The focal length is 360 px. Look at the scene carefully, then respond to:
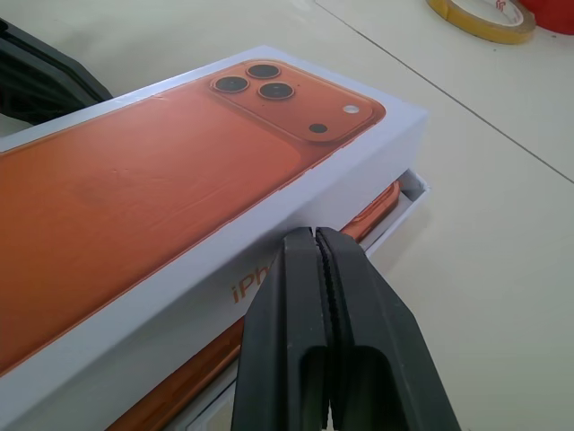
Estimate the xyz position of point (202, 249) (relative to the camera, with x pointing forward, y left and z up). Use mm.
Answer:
(87, 20, -8)

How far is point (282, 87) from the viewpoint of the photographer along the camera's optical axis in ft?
0.47

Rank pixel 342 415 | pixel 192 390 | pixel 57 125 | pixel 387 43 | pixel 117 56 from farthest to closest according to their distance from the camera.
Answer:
1. pixel 387 43
2. pixel 117 56
3. pixel 57 125
4. pixel 192 390
5. pixel 342 415

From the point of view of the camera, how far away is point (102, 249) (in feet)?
0.28

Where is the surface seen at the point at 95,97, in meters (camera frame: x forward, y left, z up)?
(0.150, 0.080, 0.050)

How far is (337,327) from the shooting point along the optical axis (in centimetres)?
6.4

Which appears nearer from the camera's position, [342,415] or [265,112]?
[342,415]

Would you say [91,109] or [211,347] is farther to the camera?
[91,109]

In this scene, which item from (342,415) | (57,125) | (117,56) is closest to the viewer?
(342,415)

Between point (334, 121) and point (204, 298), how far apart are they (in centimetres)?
7.7

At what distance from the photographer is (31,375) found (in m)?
0.07

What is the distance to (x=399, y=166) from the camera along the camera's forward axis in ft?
0.45

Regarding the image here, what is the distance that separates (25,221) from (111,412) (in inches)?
2.08

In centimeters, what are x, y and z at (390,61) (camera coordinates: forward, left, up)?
(25.1, -7.7, 11.0)

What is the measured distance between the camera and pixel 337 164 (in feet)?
0.36

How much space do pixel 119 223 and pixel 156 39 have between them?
0.558 ft

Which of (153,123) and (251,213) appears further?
(153,123)

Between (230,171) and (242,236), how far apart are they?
1.00 inches

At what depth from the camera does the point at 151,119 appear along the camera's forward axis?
124mm

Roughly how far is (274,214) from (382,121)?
61 mm

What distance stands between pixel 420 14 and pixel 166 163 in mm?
298

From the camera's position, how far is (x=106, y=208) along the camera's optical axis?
9.5 cm

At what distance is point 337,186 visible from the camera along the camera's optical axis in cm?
10.7
